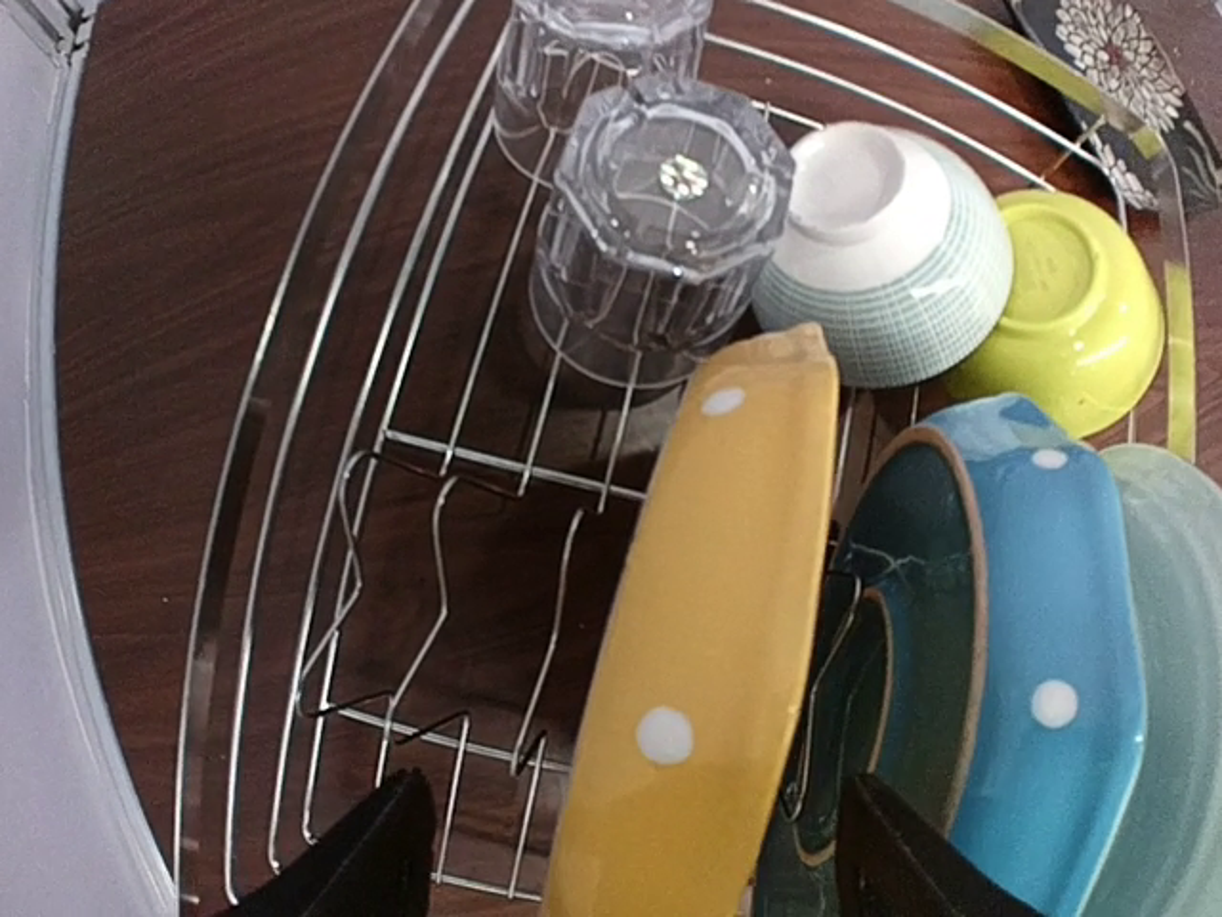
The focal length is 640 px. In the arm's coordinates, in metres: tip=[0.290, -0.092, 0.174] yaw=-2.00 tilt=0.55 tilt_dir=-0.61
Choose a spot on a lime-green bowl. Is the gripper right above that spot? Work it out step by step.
Lime-green bowl: at (1075, 342)
Where the gripper would land: (634, 812)
Offset right in the image ≈ 0.171 m
Offset up in the image ≈ 0.114 m
Image right, in the arm's axes = (cos(yaw), sin(yaw)) = (cos(-2.00), sin(-2.00)) = (-0.416, -0.909)
Image up, in the arm's axes = (-sin(yaw), cos(yaw)) = (0.909, -0.416)
Move = offset right · image right + offset up · image up = 0.171 · (-0.416, -0.909) + 0.114 · (0.909, -0.416) = (0.032, -0.203) m
Target = tip + move = (0.290, -0.092) + (0.032, -0.203) = (0.322, -0.295) m
Distance to move = √(0.032² + (-0.203)²) = 0.206 m
Lined up (within 0.02 m)? 0.206 ≥ 0.02, so no
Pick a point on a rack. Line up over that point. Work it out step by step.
Rack: at (409, 428)
Where the gripper would land: (634, 812)
Offset right in the image ≈ -0.076 m
Offset up in the image ≈ 0.092 m
Image right, in the arm's axes = (cos(yaw), sin(yaw)) = (cos(-2.00), sin(-2.00)) = (-0.416, -0.909)
Image up, in the arm's axes = (-sin(yaw), cos(yaw)) = (0.909, -0.416)
Move = offset right · image right + offset up · image up = -0.076 · (-0.416, -0.909) + 0.092 · (0.909, -0.416) = (0.115, 0.031) m
Target = tip + move = (0.290, -0.092) + (0.115, 0.031) = (0.405, -0.061) m
Distance to move = √(0.115² + 0.031²) = 0.119 m
Lined up before the move (within 0.02 m)? 0.119 ≥ 0.02, so no
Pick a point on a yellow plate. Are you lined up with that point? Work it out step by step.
Yellow plate: at (694, 705)
Where the gripper would land: (634, 812)
Offset right in the image ≈ 0.004 m
Offset up in the image ≈ 0.023 m
Image right, in the arm's axes = (cos(yaw), sin(yaw)) = (cos(-2.00), sin(-2.00)) = (-0.416, -0.909)
Image up, in the arm's axes = (-sin(yaw), cos(yaw)) = (0.909, -0.416)
Move = offset right · image right + offset up · image up = 0.004 · (-0.416, -0.909) + 0.023 · (0.909, -0.416) = (0.019, -0.013) m
Target = tip + move = (0.290, -0.092) + (0.019, -0.013) = (0.309, -0.105) m
Distance to move = √(0.019² + (-0.013)²) = 0.023 m
Lined up (within 0.02 m)? 0.023 ≥ 0.02, so no
